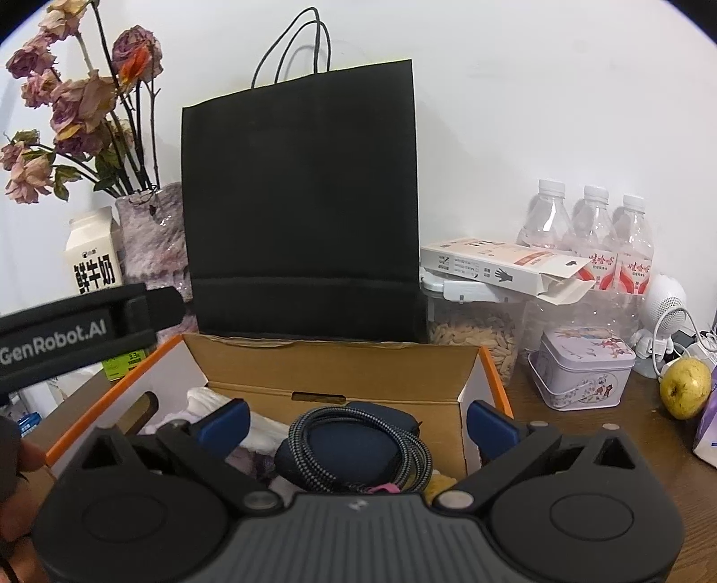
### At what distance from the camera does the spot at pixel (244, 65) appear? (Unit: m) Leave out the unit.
0.328

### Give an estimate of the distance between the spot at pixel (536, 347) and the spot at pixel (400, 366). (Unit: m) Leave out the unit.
0.177

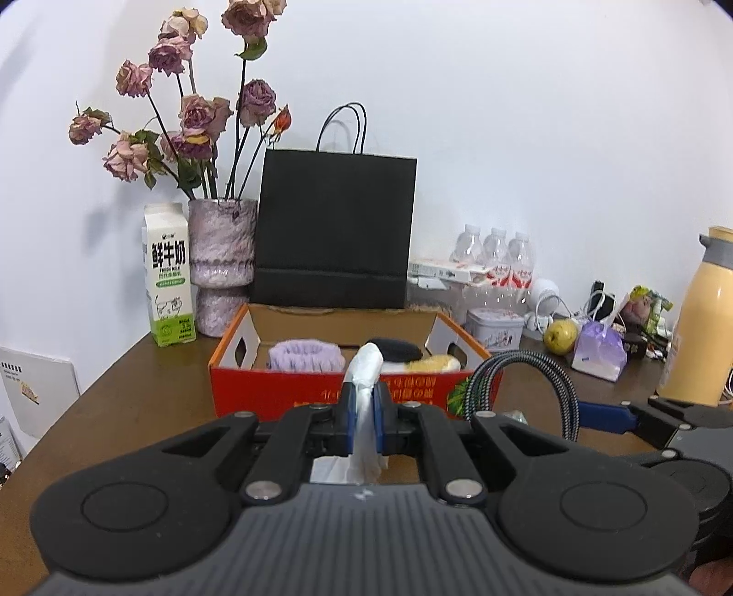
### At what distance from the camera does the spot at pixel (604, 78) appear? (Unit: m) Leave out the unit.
0.602

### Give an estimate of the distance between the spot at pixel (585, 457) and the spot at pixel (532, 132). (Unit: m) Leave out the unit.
0.789

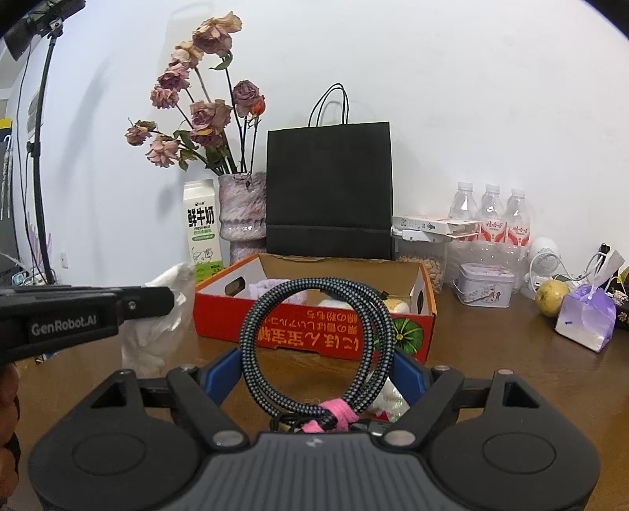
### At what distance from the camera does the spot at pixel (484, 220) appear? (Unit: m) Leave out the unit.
0.512

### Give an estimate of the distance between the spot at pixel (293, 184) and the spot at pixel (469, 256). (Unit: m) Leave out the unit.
0.389

